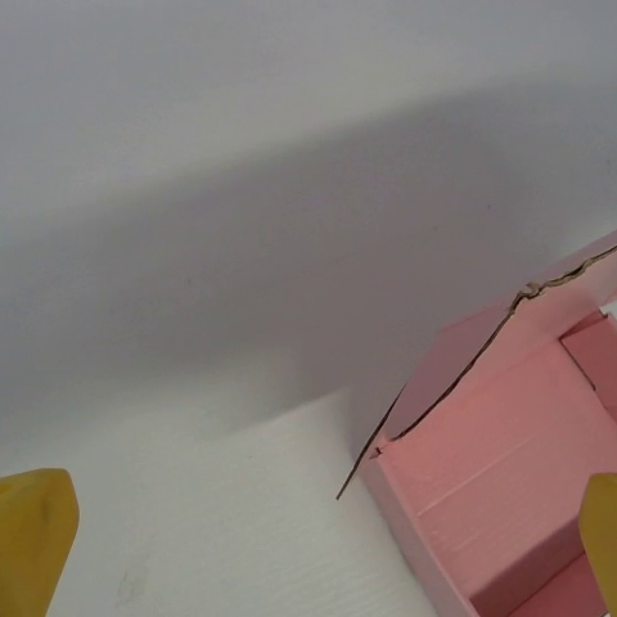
How far left/right must the TCP travel to sit in line with the paper box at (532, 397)? I need it in centimetres.
right 11.5cm
Teleop check — nudging the hand 27cm forward, would it still be short of the paper box?
nope
